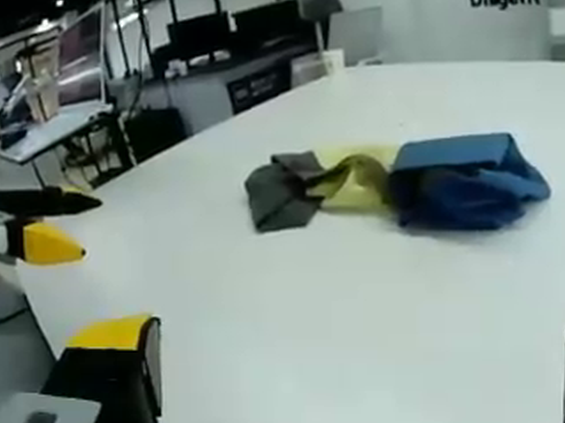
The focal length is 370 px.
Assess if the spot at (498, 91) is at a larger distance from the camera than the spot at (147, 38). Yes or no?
no
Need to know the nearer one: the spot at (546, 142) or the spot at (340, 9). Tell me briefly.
The spot at (546, 142) is closer.
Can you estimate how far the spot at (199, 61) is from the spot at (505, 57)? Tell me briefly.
roughly 7.9 ft
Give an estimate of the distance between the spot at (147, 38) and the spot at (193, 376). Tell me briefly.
Roughly 20.8 ft.
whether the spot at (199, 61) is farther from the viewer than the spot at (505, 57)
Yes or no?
yes
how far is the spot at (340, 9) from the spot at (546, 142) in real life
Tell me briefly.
Best guess: 8.4 ft.
